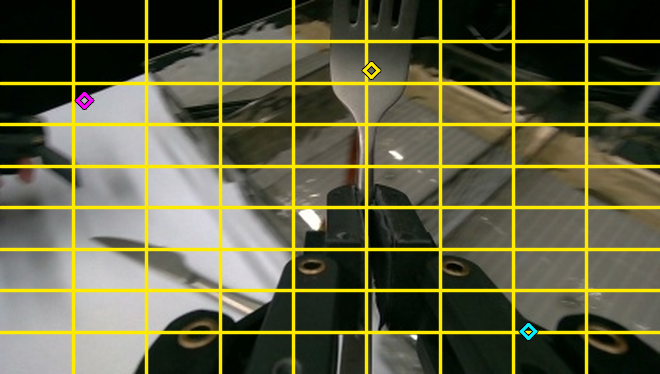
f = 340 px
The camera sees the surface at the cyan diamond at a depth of 5 cm.
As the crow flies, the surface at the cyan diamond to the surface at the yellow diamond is 6 cm.
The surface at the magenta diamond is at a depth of 48 cm.
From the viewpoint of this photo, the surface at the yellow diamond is 8 cm away.
